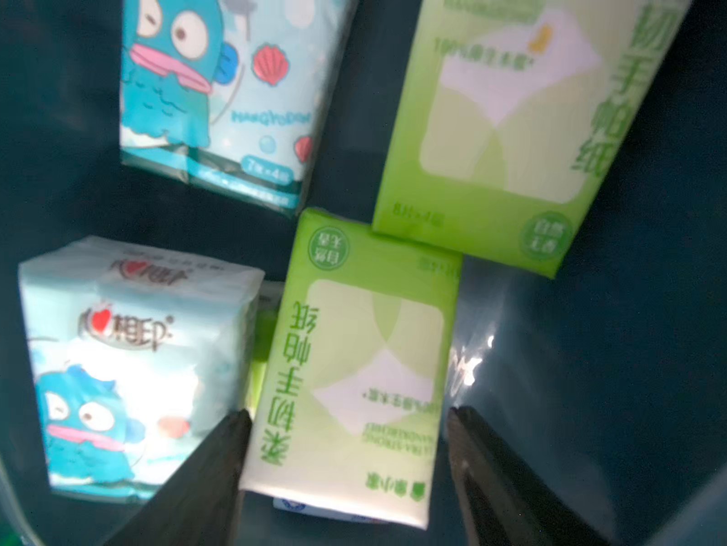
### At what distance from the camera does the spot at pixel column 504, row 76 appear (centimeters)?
The depth is 7.0 centimeters.

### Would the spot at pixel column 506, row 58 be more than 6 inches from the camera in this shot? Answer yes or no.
no

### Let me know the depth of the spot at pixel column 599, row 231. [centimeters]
It's roughly 9.7 centimeters from the lens.

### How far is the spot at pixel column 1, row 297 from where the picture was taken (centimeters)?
Roughly 6.7 centimeters from the viewpoint.

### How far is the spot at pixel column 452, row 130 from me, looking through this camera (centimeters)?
Approximately 7.5 centimeters.

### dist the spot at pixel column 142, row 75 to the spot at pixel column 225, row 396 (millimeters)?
77 millimeters

